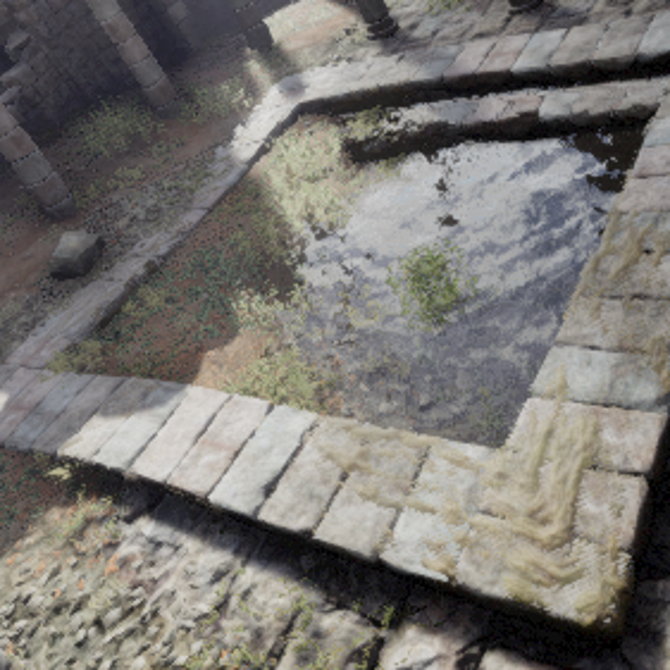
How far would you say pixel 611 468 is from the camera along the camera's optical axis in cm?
607

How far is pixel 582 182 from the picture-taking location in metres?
9.86

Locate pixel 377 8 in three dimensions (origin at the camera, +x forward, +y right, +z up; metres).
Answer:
(16.03, 0.96, 7.18)

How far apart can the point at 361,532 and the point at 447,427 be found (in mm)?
1641

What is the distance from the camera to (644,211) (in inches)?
313

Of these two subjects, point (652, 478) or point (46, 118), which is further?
point (46, 118)

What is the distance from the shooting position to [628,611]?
534 centimetres

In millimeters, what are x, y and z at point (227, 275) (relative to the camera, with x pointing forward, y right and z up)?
(11776, -1597, 959)

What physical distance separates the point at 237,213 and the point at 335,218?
1879mm

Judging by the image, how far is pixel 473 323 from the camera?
8.79 metres

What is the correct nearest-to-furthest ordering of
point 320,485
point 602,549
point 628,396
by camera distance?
1. point 602,549
2. point 628,396
3. point 320,485

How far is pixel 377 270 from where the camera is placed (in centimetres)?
1044

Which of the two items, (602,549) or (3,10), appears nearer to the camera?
(602,549)

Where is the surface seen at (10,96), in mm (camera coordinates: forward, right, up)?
(16597, -6929, 5205)

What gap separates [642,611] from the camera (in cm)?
553

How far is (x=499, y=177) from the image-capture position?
10.9 metres

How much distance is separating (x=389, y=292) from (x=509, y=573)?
15.3 ft

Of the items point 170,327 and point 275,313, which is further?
point 170,327

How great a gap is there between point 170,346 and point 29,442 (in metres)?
2.10

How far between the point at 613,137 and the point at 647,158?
1945 mm

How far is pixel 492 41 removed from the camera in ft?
42.5

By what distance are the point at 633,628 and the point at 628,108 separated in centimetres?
784

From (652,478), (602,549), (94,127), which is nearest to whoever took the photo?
(602,549)
